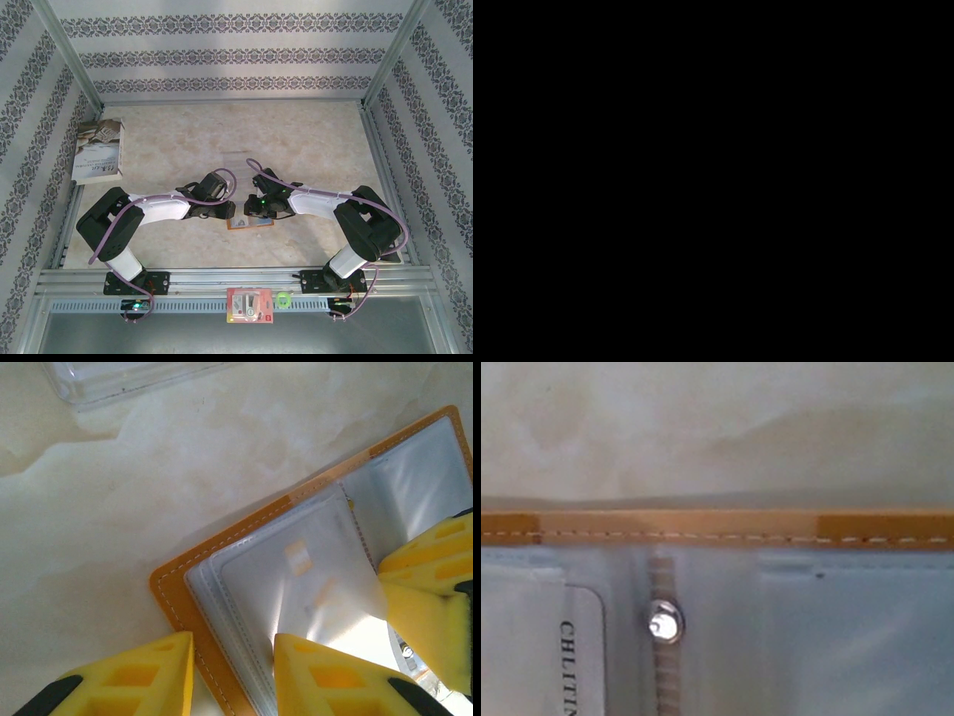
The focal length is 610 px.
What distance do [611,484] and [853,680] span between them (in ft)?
0.143

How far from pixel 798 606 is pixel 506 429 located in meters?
0.053

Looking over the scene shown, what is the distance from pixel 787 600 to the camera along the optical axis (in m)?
0.083

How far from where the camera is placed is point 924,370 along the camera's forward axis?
0.241 feet

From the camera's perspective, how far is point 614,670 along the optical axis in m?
0.093

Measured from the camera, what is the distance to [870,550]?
0.255 feet

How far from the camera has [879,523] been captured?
0.253ft

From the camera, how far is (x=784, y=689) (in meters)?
0.085

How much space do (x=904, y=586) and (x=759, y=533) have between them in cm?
1.9

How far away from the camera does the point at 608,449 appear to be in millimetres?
89

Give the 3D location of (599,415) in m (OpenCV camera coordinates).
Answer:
(-0.017, -0.018, 0.089)

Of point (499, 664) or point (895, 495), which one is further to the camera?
point (499, 664)

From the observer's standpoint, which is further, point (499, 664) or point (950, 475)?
point (499, 664)

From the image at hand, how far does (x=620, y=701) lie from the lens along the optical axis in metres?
0.093

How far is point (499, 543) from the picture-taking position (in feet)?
0.323

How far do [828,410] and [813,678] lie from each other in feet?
0.113

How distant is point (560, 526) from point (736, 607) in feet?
0.100

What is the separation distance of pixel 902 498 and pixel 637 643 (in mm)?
42

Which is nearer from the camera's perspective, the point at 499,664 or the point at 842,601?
the point at 842,601

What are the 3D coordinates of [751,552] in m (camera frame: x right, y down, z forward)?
(0.004, 0.002, 0.083)

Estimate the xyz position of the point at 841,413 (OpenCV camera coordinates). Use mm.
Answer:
(14, -15, 77)
